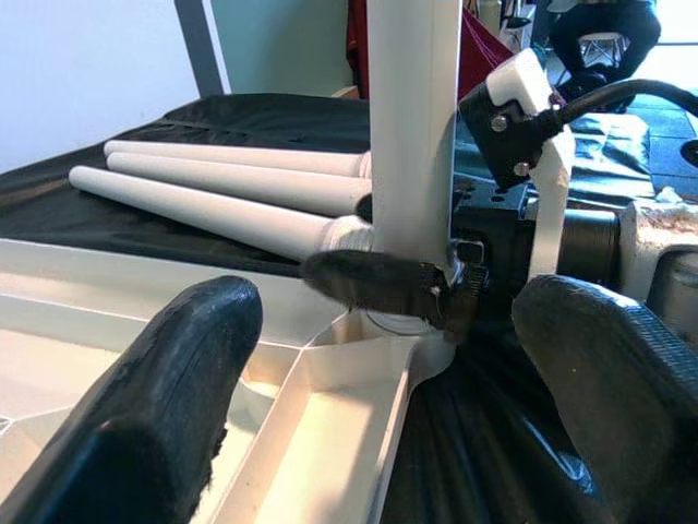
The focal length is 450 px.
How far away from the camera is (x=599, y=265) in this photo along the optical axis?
0.178 meters

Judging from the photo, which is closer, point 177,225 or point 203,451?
point 203,451

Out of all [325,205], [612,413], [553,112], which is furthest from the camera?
[325,205]

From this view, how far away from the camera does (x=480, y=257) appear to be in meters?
0.192

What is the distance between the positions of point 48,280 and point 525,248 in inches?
12.13

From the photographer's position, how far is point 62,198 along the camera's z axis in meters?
0.456

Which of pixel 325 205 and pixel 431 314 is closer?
pixel 431 314

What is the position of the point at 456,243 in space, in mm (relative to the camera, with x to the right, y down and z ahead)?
(46, -7, 199)

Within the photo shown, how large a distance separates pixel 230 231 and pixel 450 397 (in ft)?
0.719

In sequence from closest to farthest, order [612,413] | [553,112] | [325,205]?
[612,413] → [553,112] → [325,205]

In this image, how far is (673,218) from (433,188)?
3.59 inches

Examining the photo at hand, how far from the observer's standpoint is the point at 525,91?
153 mm

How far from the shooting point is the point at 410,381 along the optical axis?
0.208 metres

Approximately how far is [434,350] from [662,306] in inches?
3.66

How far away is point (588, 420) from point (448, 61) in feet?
0.443

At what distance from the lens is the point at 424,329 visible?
20.1 centimetres

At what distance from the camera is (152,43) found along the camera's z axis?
854 millimetres

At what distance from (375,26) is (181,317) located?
0.451ft

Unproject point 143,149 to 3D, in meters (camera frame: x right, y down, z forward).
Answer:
(-0.238, -0.124, 0.493)

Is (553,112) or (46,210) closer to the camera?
(553,112)

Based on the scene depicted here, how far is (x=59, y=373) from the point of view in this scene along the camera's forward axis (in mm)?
230

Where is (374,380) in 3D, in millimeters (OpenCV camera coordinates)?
(9, 56, 205)

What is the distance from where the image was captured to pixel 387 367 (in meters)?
0.203
